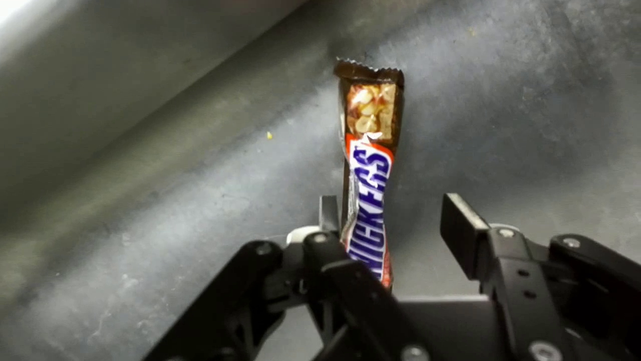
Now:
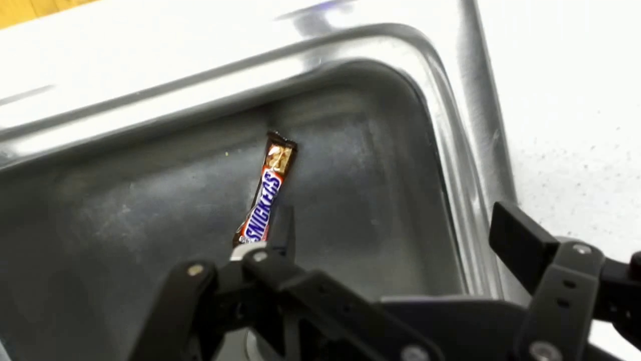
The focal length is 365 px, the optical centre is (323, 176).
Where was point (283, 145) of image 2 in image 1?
[373, 83]
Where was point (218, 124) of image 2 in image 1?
[236, 82]
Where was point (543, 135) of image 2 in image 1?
out of view
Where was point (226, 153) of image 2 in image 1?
[268, 134]
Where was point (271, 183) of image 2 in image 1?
[372, 168]
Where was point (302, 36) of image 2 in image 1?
out of view
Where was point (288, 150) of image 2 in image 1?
[389, 89]
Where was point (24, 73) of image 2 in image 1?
out of view
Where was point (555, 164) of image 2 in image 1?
out of view
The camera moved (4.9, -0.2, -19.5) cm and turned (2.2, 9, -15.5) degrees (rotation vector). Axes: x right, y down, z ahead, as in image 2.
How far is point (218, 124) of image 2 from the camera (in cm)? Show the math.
In image 1: (236, 82)
Lens distortion: small
Without the rotation = (236, 82) rotated by (-2.2, -9, 15.5) degrees = (203, 64)
Parallax in y = 64 - 124 = -60 px
Pixels from centre = 64 - 176 = -112 px
Depth = (focal length * move down - pixels from centre * move ahead) / parallax = (365 * (-0.2) - (-112) * (-19.5)) / (-60) = (-73 - 2184) / (-60) = -2257 / (-60) = 37.6 cm
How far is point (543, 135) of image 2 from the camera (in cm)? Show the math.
In image 1: out of view, so can't triangulate
Depth by eye: about 27.6 cm
